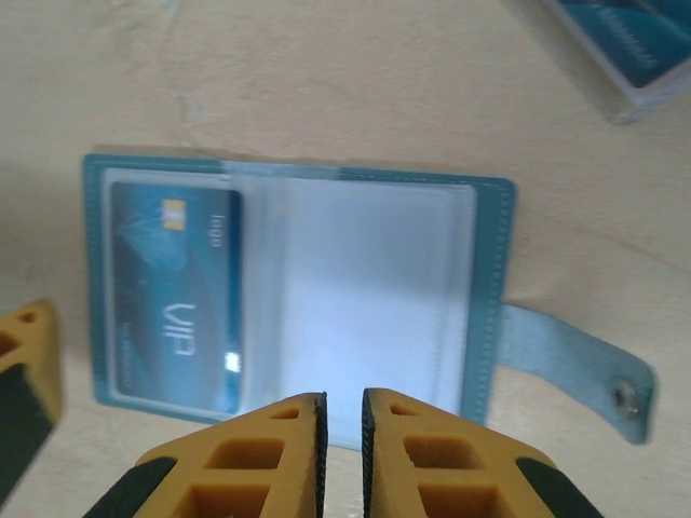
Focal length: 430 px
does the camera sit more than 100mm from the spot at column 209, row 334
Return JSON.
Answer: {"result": true}
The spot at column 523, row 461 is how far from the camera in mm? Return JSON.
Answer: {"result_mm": 63}
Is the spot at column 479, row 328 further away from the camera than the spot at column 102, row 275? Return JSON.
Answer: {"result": false}
